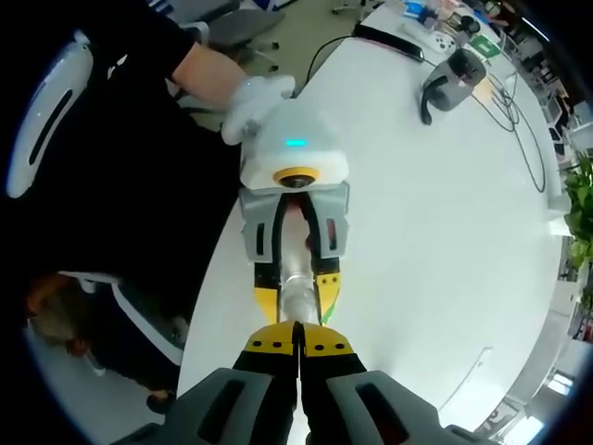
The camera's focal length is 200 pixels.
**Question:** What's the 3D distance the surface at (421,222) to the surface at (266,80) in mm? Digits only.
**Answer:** 247

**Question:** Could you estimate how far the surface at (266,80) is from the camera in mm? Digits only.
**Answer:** 100

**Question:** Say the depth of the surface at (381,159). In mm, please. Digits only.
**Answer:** 239

